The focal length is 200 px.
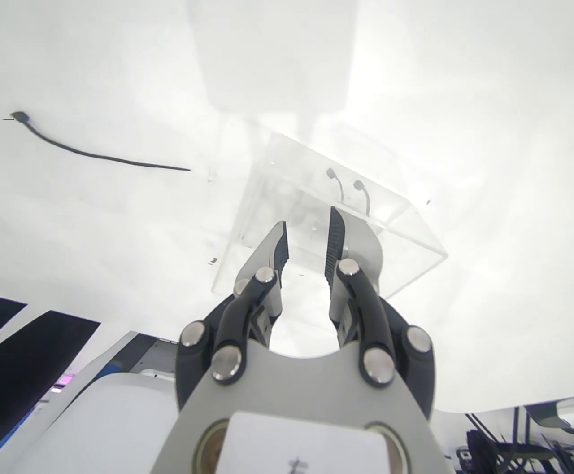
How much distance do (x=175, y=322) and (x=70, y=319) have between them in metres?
0.752

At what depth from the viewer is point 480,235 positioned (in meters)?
0.134

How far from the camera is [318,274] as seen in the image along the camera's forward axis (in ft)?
0.566

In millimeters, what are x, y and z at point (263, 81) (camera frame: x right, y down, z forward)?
(-19, -65, 92)

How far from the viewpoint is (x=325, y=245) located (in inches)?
5.98

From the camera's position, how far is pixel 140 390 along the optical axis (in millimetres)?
305

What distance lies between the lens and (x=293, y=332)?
0.793ft

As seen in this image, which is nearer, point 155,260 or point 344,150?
point 344,150

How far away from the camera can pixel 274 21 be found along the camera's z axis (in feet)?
0.263

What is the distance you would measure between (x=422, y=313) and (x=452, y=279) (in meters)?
0.053

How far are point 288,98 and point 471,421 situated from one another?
3.751 metres

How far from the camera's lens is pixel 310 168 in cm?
11.6

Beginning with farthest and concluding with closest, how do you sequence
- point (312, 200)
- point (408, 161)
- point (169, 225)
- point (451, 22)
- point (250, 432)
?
point (169, 225) → point (312, 200) → point (408, 161) → point (451, 22) → point (250, 432)

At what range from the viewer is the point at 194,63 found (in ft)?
0.297

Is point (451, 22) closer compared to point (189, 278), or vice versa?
point (451, 22)

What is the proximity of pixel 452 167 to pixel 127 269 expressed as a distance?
0.272 m

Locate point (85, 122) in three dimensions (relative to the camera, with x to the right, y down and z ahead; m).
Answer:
(-0.120, -0.054, 0.110)

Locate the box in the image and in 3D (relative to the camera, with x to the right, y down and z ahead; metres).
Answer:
(292, 188), at (-0.007, -0.020, 0.125)
